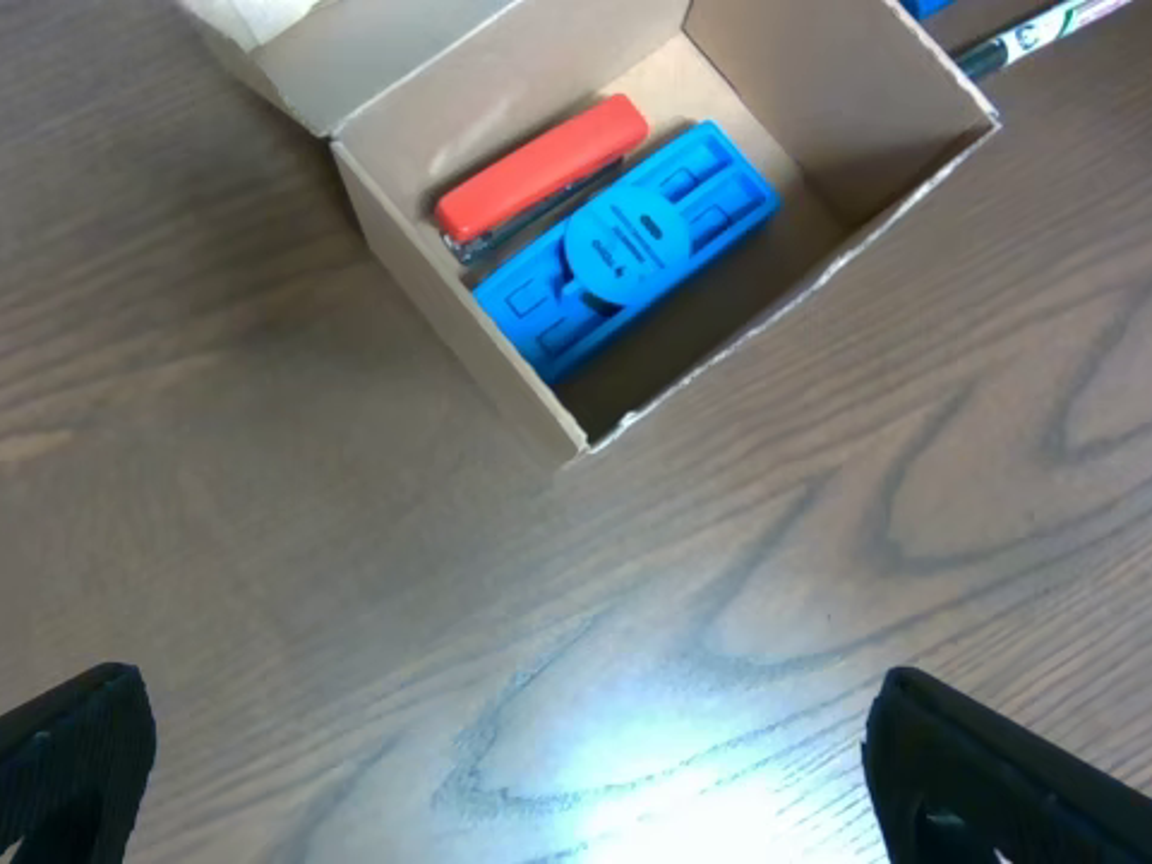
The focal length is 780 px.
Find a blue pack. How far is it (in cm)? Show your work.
Position in the image: (680, 207)
Edge pixels: (590, 200), (664, 295)
Span in the image = √((664 - 590)² + (295 - 200)²) = 120 px
True span ≈ 5.2 cm
Distance = focal length · true span / span in the image = 780 · 5.2 / 120 = 33.8 cm
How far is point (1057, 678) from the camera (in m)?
0.341
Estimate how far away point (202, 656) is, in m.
0.331
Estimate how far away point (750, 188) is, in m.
0.348
